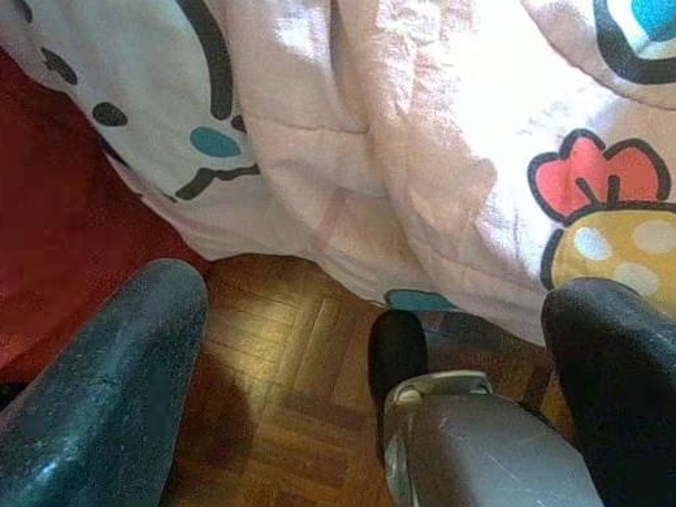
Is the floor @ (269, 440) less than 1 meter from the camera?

yes

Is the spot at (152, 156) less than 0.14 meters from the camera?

no

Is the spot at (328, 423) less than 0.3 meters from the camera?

no

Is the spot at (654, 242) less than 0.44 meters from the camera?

yes

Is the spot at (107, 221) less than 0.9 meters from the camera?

yes

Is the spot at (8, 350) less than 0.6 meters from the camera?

yes

